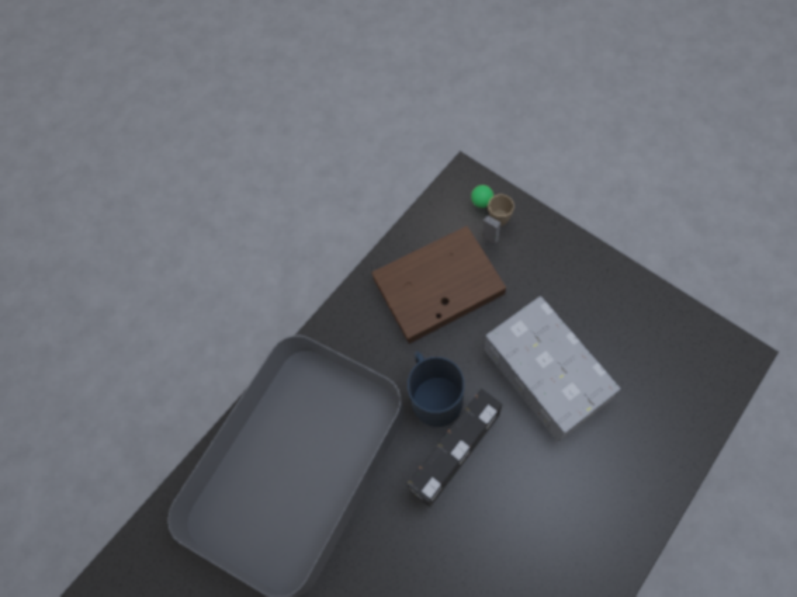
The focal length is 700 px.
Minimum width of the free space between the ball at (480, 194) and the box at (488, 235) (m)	0.05 m
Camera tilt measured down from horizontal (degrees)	68°
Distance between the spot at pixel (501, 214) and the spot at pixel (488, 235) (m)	0.06 m
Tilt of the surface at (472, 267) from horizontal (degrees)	0°
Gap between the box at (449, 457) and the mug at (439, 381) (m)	0.01 m
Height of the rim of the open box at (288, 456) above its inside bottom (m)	0.08 m
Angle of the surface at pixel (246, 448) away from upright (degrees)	90°
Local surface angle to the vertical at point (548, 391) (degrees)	90°
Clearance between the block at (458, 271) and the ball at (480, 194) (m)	0.05 m
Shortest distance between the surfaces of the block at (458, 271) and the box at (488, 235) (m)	0.02 m
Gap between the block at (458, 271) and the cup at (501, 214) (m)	0.05 m
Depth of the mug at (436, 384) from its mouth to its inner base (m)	0.11 m
